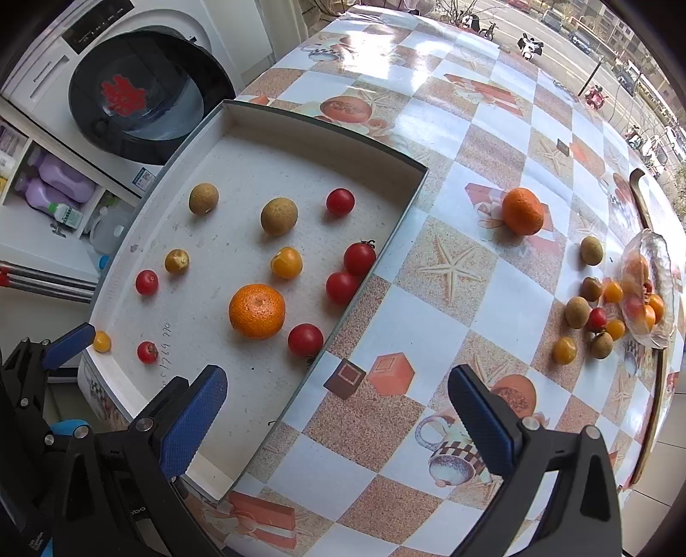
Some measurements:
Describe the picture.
A robot gripper is over a checkered tablecloth with a white tray of tomatoes and other small round produce, more fruit around a glass bowl on the right, a washing machine at the upper left and a street outside the window.
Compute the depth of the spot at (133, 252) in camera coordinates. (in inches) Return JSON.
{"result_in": 8.0}
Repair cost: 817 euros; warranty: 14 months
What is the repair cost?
817 euros
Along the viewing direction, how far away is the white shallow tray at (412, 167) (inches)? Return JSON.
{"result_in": 6.6}
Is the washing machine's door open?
No, the round door on the washing machine looks closed.
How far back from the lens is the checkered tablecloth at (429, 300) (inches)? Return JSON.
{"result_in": 7.1}
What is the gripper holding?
Nothing
